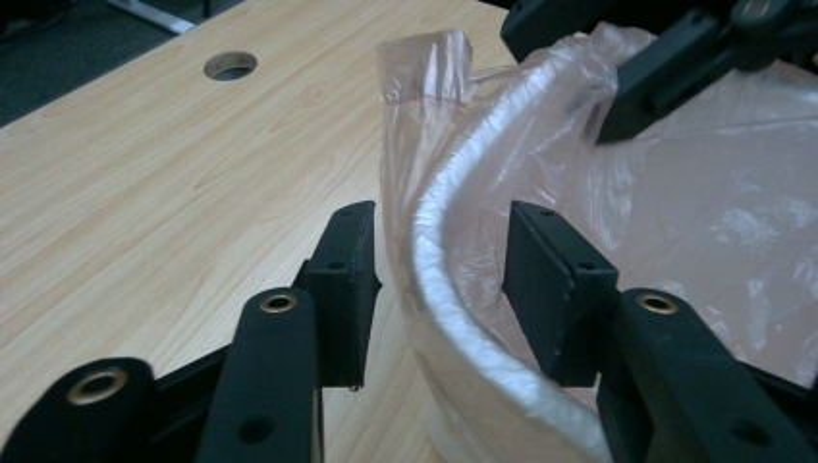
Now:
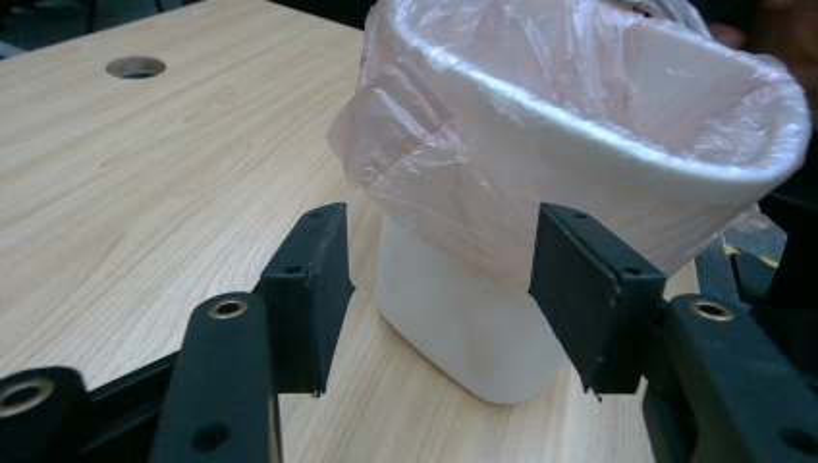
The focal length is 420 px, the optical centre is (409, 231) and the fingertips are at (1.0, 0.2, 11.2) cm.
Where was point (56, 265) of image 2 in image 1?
[156, 300]
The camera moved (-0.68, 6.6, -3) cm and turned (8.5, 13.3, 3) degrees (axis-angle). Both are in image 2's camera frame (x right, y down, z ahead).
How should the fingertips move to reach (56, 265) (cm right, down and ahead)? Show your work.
Match in image 1: (156, 300)
Lens distortion: small
Corrected for the turn = (156, 300) rotated by (-8.5, -13.3, -3) degrees = (-11, 407)
Shift in y = 407 - 265 = 142 px
Pixels from centre = 407 - 231 = 176 px
Depth = (focal length * move down - pixels from centre * move ahead) / shift = (420 * 6.6 - 176 * (-3)) / 142 = (2772 - (-528)) / 142 = 3300 / 142 = 23.2 cm
Right of the camera: about -19.7 cm
Down from the camera: about 1.9 cm
Offset = (right, down, depth) - fingertips = (-19.7, 1.9, 23.2) - (1.0, 0.2, 11.2) = (-20.7, 1.7, 12.0) cm
Between the fingers? no
